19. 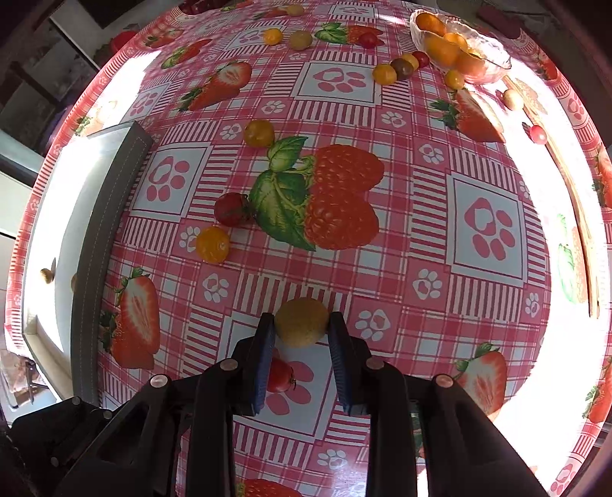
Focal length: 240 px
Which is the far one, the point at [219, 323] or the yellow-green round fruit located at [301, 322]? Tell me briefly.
I'd go with the point at [219, 323].
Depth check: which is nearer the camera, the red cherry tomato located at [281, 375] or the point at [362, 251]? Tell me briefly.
the red cherry tomato located at [281, 375]
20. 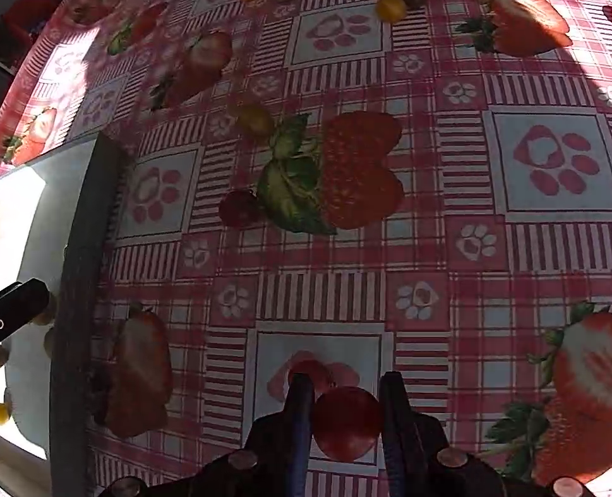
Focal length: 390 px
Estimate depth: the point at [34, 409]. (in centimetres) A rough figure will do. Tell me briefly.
24cm.
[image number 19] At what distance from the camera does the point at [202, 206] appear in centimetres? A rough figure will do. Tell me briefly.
15cm.
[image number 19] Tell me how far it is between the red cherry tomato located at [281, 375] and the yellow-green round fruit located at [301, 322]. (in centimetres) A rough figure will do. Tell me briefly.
I get 3cm.
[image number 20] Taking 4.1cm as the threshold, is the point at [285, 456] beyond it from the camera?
Yes.
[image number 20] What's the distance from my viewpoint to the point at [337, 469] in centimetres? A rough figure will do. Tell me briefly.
I'd say 16cm.
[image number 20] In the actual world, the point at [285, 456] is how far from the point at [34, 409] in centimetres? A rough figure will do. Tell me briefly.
Straight line: 29cm.
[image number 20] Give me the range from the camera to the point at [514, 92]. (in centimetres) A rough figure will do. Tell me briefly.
I'd estimate 19cm.
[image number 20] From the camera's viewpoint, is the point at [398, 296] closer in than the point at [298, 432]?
No.
